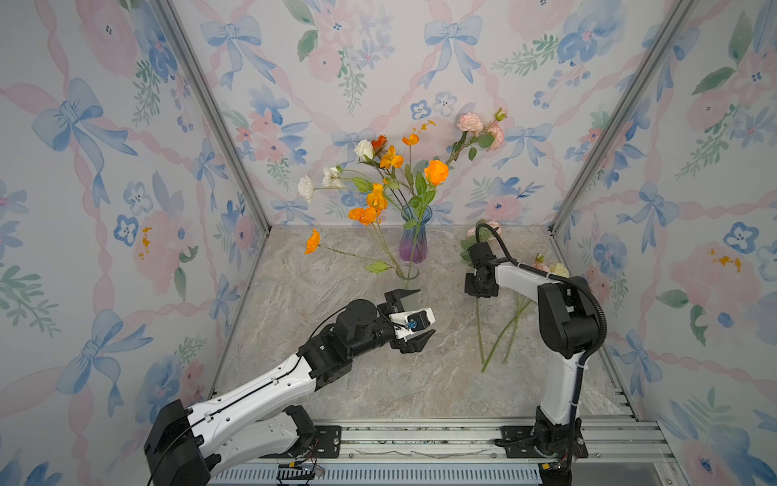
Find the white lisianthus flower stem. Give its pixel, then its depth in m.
(334, 177), 0.814 m
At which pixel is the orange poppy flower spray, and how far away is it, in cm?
(389, 160), 87.5 cm
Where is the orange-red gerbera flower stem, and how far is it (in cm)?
(378, 145), 87.7 cm
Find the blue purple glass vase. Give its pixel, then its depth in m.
(413, 244), 1.066 m
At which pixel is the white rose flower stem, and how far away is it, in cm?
(363, 148), 83.8 cm
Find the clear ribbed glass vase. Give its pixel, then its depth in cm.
(408, 270), 87.7 cm
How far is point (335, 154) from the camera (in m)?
1.017
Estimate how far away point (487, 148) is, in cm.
93.5
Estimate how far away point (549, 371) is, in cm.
62.7
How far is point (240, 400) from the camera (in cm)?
45.5
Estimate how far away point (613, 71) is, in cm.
82.7
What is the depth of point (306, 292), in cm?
103.9
